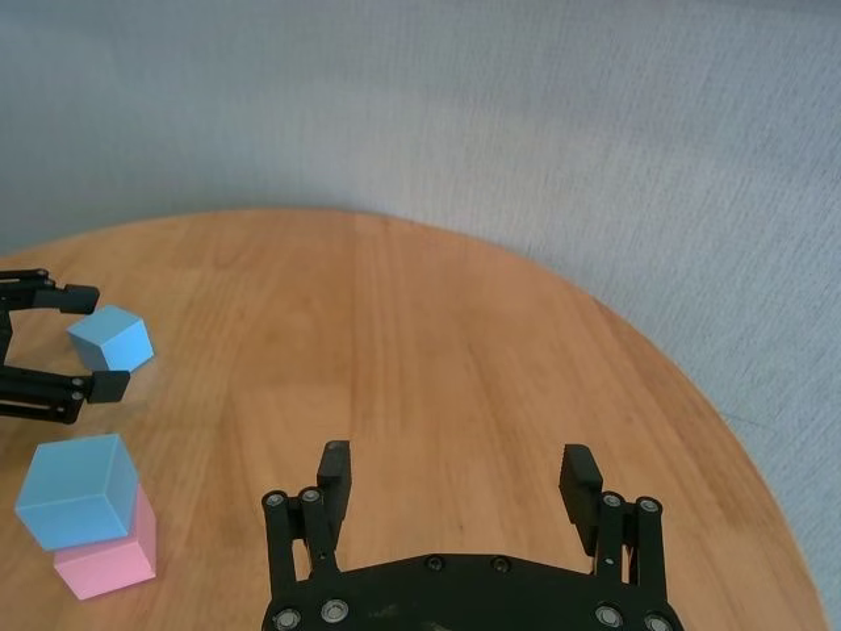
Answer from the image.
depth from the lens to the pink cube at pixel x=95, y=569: 20.8 cm
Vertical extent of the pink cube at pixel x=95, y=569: 3.0 cm
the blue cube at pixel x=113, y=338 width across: 4.1 cm
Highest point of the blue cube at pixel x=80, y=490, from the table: 6.0 cm
